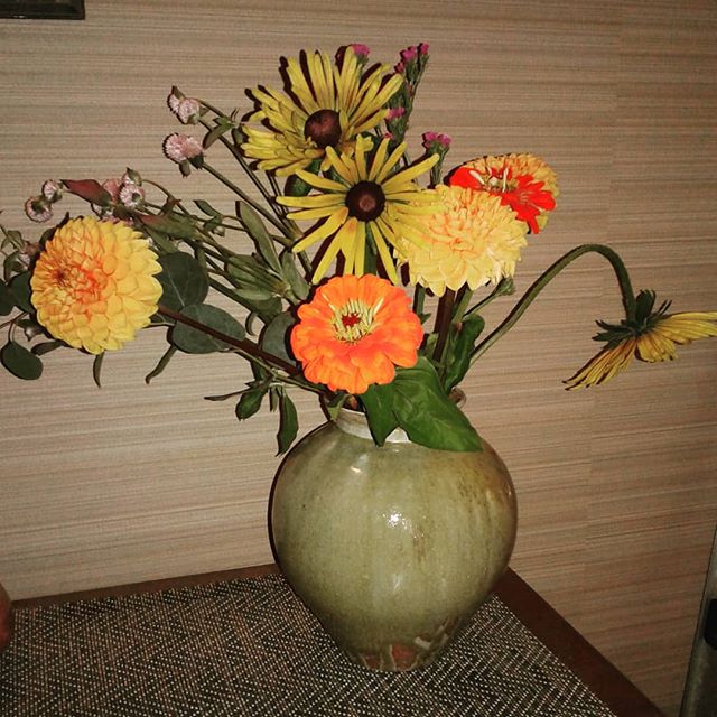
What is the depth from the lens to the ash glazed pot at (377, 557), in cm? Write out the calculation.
Edges: (362, 416), (364, 664)
True size across the line of sight ≈ 22.1 cm
Apparent size = √((364 - 362)² + (664 - 416)²) = 248 px
Focal length ≈ 730 px
Distance = focal length · true size / apparent size = 730 · 22.1 / 248 = 65.1 cm
